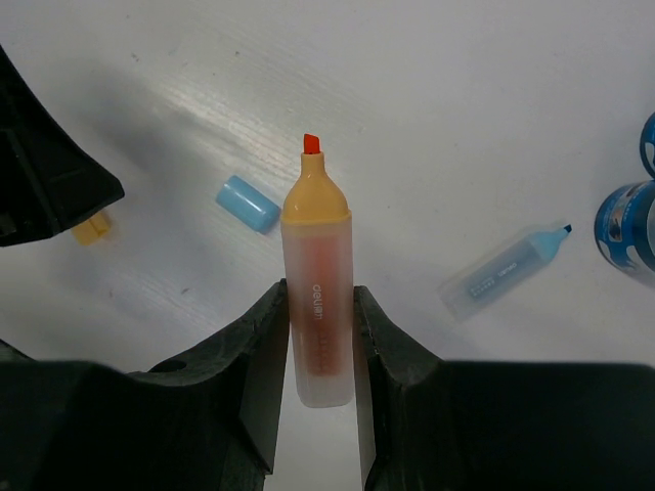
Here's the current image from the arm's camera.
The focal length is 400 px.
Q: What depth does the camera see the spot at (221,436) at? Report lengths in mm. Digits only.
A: 61
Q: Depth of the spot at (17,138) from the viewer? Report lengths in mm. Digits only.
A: 171
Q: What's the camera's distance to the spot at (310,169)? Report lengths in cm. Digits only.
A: 12.8
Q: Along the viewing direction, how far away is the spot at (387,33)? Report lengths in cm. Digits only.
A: 28.7
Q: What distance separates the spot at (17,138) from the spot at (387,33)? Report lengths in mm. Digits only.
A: 234
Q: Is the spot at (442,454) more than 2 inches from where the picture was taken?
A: nope
